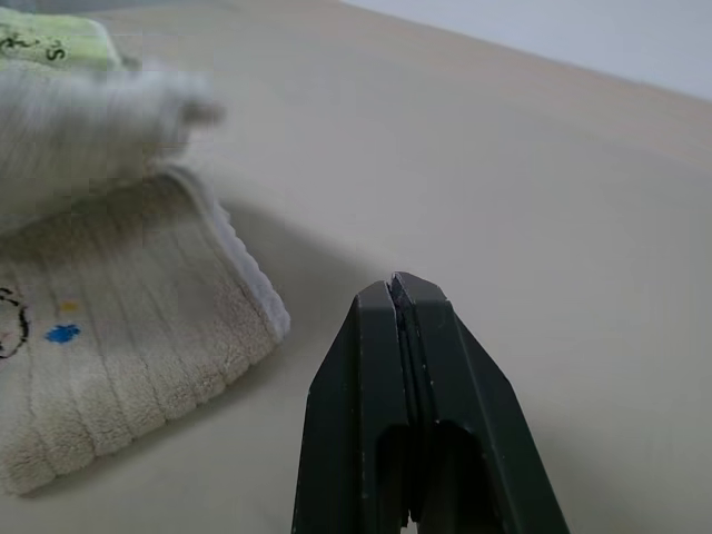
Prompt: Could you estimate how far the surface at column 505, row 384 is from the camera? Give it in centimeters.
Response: 6.6 centimeters

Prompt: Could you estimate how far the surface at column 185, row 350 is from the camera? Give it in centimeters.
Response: 16.2 centimeters

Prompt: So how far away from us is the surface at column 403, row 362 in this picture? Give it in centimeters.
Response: 6.8 centimeters

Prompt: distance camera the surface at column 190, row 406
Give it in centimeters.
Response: 15.8 centimeters

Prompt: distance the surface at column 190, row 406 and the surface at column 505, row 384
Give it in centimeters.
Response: 12.8 centimeters

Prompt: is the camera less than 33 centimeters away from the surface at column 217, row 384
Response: yes

